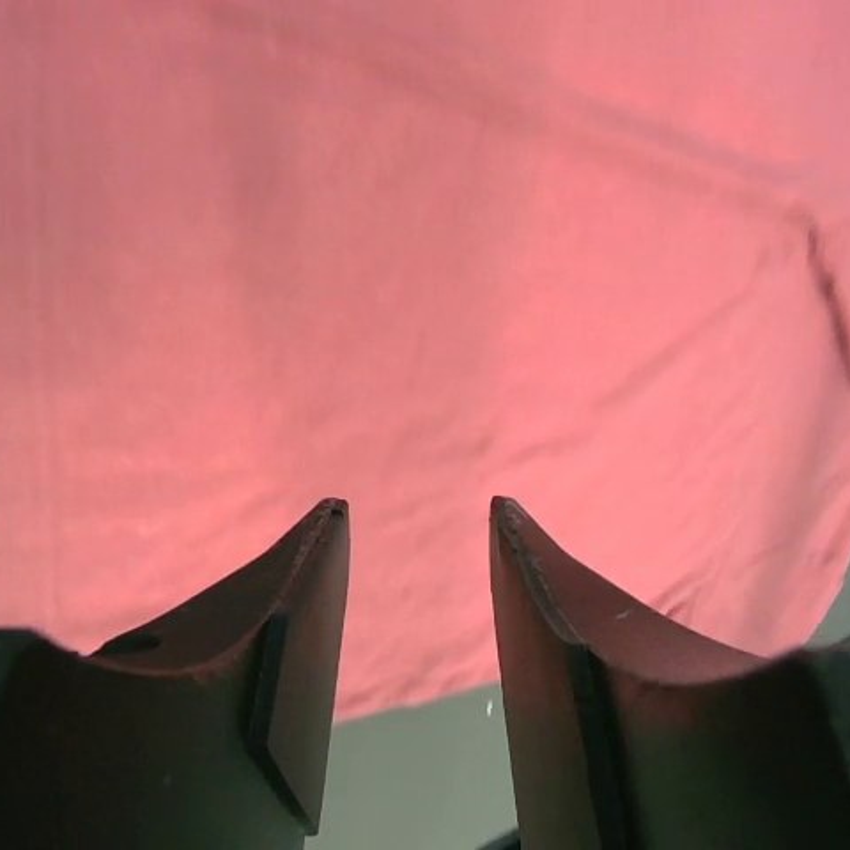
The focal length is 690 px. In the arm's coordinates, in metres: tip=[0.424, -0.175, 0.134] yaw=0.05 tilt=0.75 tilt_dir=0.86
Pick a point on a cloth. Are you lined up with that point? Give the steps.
Cloth: pixel (618, 266)
Going straight down, the gripper lands at: (242, 383)
Error right in the picture ≈ 0.179 m
Error up in the picture ≈ 0.027 m
Picture right, in the arm's axes = (cos(yaw), sin(yaw)) = (cos(0.05), sin(0.05)) = (0.999, 0.050)
Picture up, in the arm's axes = (-sin(yaw), cos(yaw)) = (-0.050, 0.999)
Move = error right · picture right + error up · picture up = 0.179 · (0.999, 0.050) + 0.027 · (-0.050, 0.999) = (0.177, 0.036) m
Goal = tip + move = (0.424, -0.175) + (0.177, 0.036) = (0.601, -0.139) m
Distance to move = √(0.177² + 0.036²) = 0.181 m
Lined up (within 0.02 m)? 0.181 ≥ 0.02, so no
